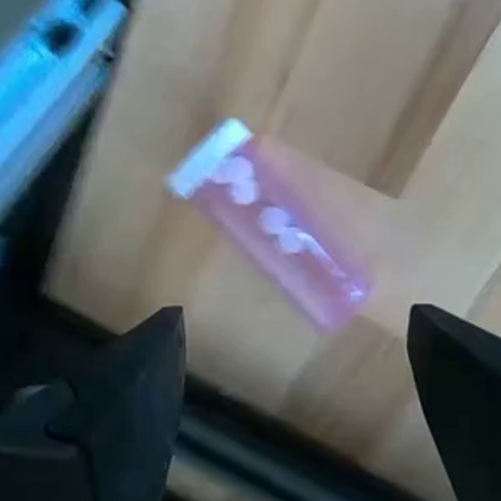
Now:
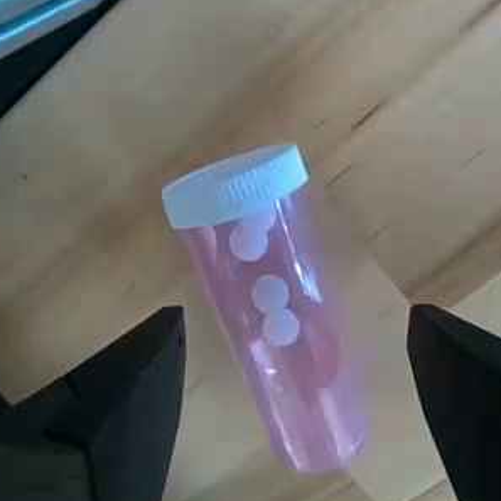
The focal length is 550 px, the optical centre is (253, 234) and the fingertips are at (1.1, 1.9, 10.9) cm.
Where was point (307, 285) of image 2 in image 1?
[295, 205]
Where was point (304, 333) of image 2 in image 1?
[305, 239]
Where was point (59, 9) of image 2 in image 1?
[67, 112]
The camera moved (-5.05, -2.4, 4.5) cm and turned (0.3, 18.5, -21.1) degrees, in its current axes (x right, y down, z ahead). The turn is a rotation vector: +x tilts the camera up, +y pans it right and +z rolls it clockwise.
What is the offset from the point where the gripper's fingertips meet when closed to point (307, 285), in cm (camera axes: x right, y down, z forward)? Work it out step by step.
Match in image 1: (295, 205)
Lens distortion: small
Without the rotation = (295, 205) rotated by (-0.3, -18.5, 21.1) degrees = (126, 192)
Shift in x = 126 - 307 = -181 px
Pixels from centre = 126 - 253 = -127 px
Depth = (focal length * move right - pixels from centre * move ahead) / shift = (550 * (-5.05) - (-127) * 4.5) / (-181) = (-2777.5 - (-571.5)) / (-181) = -2206 / (-181) = 12.2 cm
Right of the camera = (x - centre x) * depth / focal length = (307 - 253) * 12.2 / 550 = 1.2 cm
Down from the camera = (y - centre y) * depth / focal length = (285 - 234) * 12.2 / 550 = 1.1 cm
From the fingertips = (right, down, depth) - fingertips = (1.2, 1.1, 12.2) - (1.1, 1.9, 10.9) = (0.1, -0.8, 1.3) cm
Between the fingers? maybe
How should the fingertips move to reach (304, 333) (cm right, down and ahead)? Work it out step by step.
Match in image 1: (305, 239)
Lens distortion: small
Without the rotation = (305, 239) rotated by (-0.3, -18.5, 21.1) degrees = (123, 228)
Shift in x = 123 - 304 = -181 px
Pixels from centre = 123 - 253 = -130 px
Depth = (focal length * move right - pixels from centre * move ahead) / shift = (550 * (-5.05) - (-130) * 4.5) / (-181) = (-2777.5 - (-585)) / (-181) = -2192.5 / (-181) = 12.1 cm
Right of the camera = (x - centre x) * depth / focal length = (304 - 253) * 12.1 / 550 = 1.1 cm
Down from the camera = (y - centre y) * depth / focal length = (333 - 234) * 12.1 / 550 = 2.2 cm
From the fingertips = (right, down, depth) - fingertips = (1.1, 2.2, 12.1) - (1.1, 1.9, 10.9) = (0.0, 0.3, 1.2) cm
Between the fingers? maybe
